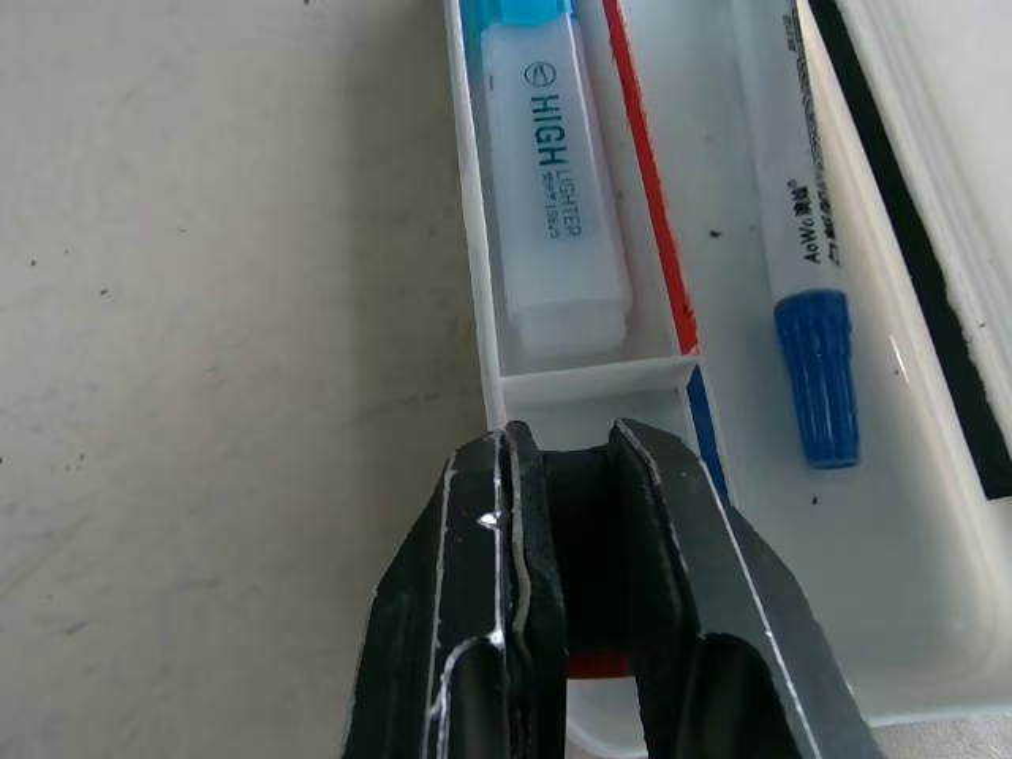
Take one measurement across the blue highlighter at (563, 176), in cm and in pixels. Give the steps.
Physical size ≈ 2.3 cm
Endpoints: (494, 184), (608, 172)
Size in the image = √((608 − 494)² + (184 − 172)²) = 115 px
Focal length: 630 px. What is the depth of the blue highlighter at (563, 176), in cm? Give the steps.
Depth = focal length × physical size ÷ size in the image = 630 × 2.3 ÷ 115 = 12.6 cm
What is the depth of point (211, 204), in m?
0.141
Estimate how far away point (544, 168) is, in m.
0.125
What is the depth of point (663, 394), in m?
0.120
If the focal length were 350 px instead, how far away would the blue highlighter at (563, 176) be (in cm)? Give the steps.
Depth = focal length × physical size ÷ size in the image = 350 × 2.3 ÷ 115 = 7.0 cm
